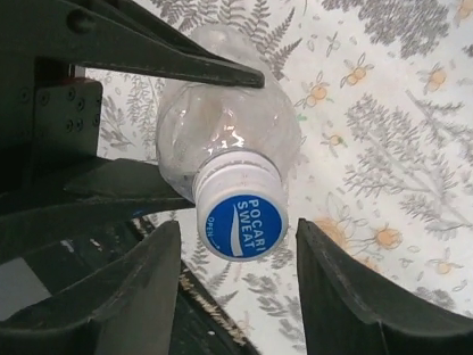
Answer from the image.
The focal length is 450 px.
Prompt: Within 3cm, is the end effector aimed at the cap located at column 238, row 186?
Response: Yes

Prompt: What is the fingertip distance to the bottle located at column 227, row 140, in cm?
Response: 3.5cm, roughly.

